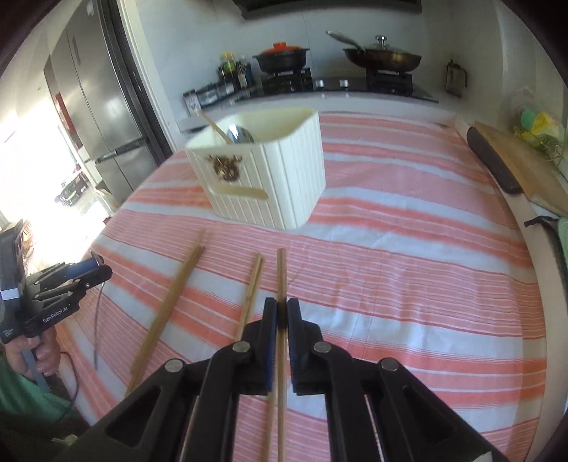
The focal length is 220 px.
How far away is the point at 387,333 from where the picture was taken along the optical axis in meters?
0.176

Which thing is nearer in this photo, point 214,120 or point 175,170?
point 175,170

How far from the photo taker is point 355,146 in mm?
401

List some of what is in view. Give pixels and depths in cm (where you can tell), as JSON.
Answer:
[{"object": "cutting board", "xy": [515, 164]}, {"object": "spoon", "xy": [240, 135], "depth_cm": 31.1}, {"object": "wooden chopstick", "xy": [281, 274]}, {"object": "cream utensil box", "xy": [270, 178], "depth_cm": 22.5}]

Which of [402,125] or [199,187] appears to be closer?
[199,187]

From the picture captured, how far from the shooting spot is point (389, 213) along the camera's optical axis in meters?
0.267

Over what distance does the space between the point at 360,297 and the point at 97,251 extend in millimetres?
522

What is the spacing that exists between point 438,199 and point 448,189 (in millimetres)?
45

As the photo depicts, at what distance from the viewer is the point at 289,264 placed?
9.89 inches

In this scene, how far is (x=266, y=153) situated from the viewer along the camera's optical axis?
0.200m

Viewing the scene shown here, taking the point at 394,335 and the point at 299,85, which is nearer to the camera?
the point at 394,335

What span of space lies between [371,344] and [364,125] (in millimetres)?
511

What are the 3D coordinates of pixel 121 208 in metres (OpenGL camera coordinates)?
(-0.414, 0.097, -0.451)

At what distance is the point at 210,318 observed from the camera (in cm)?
22.4

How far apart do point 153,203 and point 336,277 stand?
0.406 metres

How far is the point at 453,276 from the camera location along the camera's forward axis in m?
0.190

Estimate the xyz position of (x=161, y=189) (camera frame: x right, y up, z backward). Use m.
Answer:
(-0.276, 0.130, -0.442)

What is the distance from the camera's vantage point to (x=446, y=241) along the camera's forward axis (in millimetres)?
219
